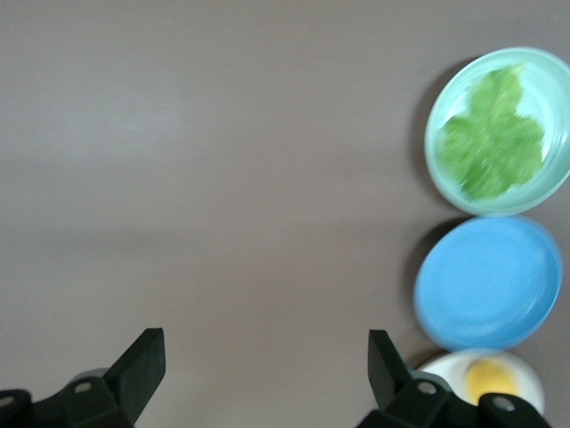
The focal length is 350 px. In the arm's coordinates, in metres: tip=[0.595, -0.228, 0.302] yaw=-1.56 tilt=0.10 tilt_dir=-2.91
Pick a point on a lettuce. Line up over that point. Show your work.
Lettuce: at (493, 145)
Where the gripper would land: (274, 221)
Error right in the picture: about 0.280 m
Error up in the picture: about 0.094 m
Picture right, in the arm's axes = (cos(yaw), sin(yaw)) = (cos(-1.56), sin(-1.56)) = (0.011, -1.000)
Picture up, in the arm's axes = (-sin(yaw), cos(yaw)) = (1.000, 0.011)
Move = error right * picture right + error up * picture up = 0.280 * (0.011, -1.000) + 0.094 * (1.000, 0.011) = (0.097, -0.279) m
Goal = tip + move = (0.595, -0.228) + (0.097, -0.279) = (0.692, -0.507) m
Distance to move = sqrt(0.097^2 + (-0.279)^2) = 0.295 m
Lined up before the move (within 0.02 m)? 0.295 >= 0.02, so no
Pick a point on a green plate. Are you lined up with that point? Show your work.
Green plate: at (437, 170)
Where the gripper would land: (274, 221)
Error right in the picture: about 0.209 m
Error up in the picture: about 0.064 m
Picture right, in the arm's axes = (cos(yaw), sin(yaw)) = (cos(-1.56), sin(-1.56)) = (0.011, -1.000)
Picture up, in the arm's axes = (-sin(yaw), cos(yaw)) = (1.000, 0.011)
Move = error right * picture right + error up * picture up = 0.209 * (0.011, -1.000) + 0.064 * (1.000, 0.011) = (0.066, -0.208) m
Goal = tip + move = (0.595, -0.228) + (0.066, -0.208) = (0.661, -0.436) m
Distance to move = sqrt(0.066^2 + (-0.208)^2) = 0.218 m
Lined up (within 0.02 m)? 0.218 >= 0.02, so no
